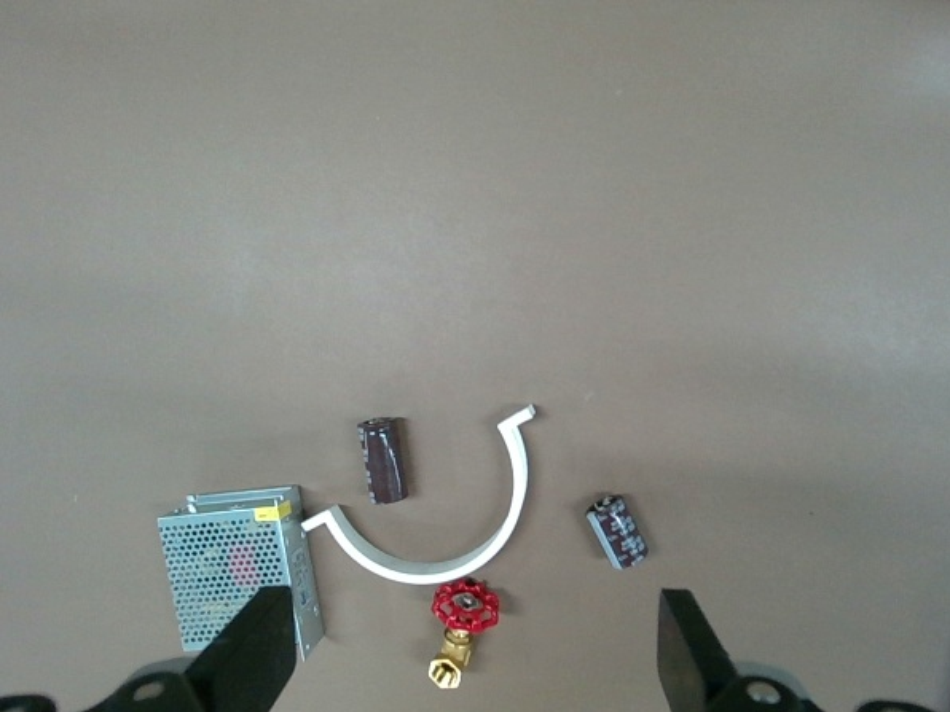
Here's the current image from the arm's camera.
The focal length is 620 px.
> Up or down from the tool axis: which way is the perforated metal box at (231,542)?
down
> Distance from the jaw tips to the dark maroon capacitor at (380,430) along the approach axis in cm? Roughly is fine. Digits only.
29
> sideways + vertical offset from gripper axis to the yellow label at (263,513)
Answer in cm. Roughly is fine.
18 to the left, 6 down
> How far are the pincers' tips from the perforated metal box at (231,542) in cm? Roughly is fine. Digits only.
37
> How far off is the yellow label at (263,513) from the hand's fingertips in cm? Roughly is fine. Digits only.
34
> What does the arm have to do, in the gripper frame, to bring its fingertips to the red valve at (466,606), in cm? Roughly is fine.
3 to the left, 12 down, 28 forward
